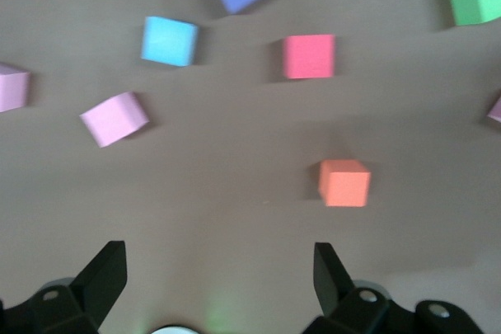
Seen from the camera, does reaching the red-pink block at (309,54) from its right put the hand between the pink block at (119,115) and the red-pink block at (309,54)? No.
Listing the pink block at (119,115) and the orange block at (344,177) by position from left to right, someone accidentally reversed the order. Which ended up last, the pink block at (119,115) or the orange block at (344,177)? The pink block.
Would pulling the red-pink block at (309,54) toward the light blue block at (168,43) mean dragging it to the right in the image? No.
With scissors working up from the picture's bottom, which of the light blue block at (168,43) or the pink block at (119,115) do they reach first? The pink block.
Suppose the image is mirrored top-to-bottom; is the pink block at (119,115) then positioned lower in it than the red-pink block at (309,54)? No.
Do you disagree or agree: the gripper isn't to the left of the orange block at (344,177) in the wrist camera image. Disagree.
